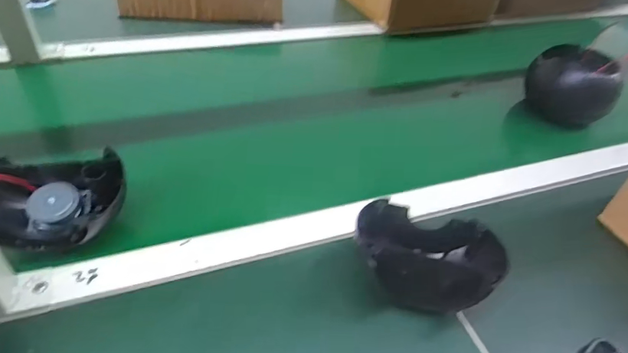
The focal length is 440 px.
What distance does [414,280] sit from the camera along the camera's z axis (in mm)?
382

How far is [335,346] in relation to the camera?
40.0 centimetres

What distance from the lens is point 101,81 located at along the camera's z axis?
0.742 m

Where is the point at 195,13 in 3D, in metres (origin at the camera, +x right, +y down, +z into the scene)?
(-0.219, -0.302, 0.807)

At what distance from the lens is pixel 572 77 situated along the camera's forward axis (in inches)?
25.71

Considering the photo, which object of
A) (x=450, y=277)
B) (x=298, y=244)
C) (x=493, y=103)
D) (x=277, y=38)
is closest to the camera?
(x=450, y=277)

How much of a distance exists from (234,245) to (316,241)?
8.4cm

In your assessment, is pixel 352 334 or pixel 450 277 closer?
pixel 450 277

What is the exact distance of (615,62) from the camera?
0.637 m

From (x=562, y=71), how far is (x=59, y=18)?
0.907 meters

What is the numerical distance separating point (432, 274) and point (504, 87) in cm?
49.3

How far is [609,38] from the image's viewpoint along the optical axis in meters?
1.502

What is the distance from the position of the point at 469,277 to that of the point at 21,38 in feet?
2.230

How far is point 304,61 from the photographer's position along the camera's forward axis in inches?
34.42

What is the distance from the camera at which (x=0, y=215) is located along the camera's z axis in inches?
17.19

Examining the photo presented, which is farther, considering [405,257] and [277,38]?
[277,38]

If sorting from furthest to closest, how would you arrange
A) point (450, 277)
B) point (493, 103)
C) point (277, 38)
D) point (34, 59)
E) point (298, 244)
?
point (277, 38), point (493, 103), point (34, 59), point (298, 244), point (450, 277)

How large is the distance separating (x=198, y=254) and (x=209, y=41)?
51.1 cm

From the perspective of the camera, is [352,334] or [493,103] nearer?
[352,334]

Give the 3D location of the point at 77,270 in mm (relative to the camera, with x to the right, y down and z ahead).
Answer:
(-221, 88, 408)

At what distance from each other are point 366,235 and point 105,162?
25.8 centimetres

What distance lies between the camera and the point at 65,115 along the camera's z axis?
2.382 feet

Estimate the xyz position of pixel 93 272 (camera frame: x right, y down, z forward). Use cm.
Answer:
(-20.7, 9.0, 40.9)
